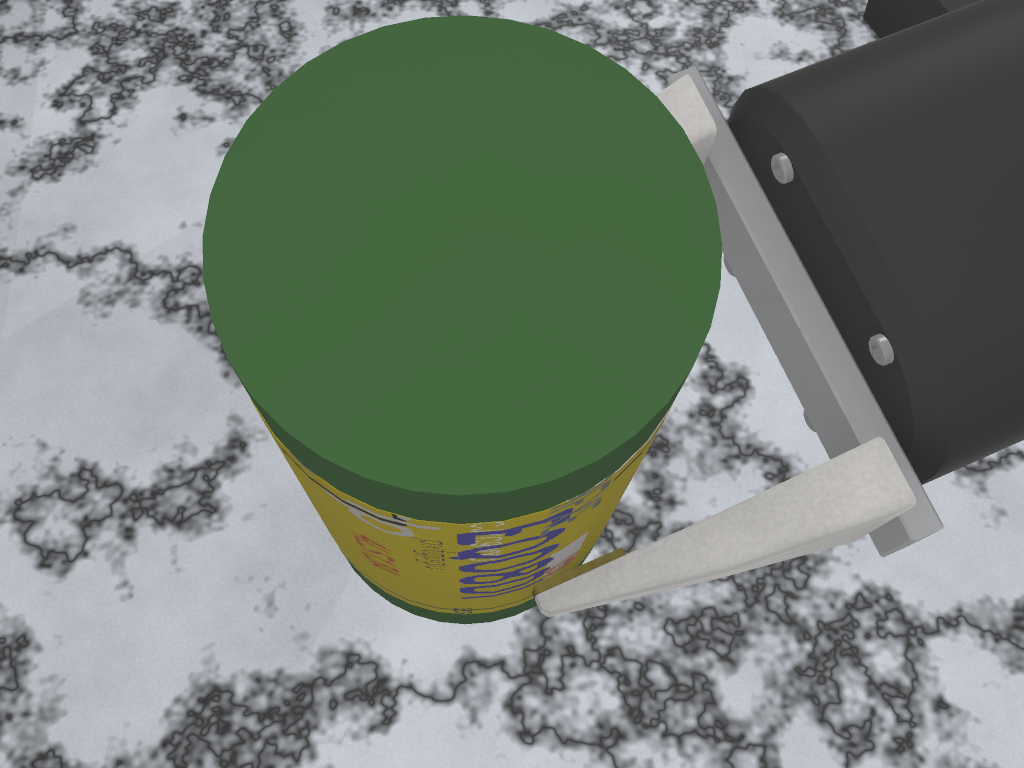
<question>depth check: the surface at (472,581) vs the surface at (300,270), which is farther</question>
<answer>surface at (472,581)</answer>
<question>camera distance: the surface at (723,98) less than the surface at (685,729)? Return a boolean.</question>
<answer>false</answer>
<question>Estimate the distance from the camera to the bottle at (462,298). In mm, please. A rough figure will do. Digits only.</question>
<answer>128</answer>
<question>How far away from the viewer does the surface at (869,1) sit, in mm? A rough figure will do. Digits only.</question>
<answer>534</answer>
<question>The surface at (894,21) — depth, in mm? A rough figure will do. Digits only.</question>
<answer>522</answer>
